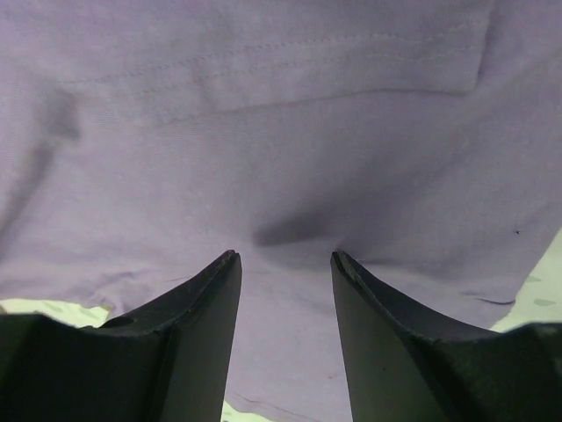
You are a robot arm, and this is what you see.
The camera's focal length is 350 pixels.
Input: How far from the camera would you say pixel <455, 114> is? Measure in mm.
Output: It's roughly 115 mm from the lens.
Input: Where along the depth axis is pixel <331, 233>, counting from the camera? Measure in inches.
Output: The depth is 6.0 in.
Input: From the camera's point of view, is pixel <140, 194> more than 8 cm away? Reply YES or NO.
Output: YES.
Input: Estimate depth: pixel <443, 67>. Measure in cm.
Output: 10.8 cm.
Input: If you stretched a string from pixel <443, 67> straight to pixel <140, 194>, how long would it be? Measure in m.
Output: About 0.138 m apart.
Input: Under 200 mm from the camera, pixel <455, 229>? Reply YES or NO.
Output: YES.
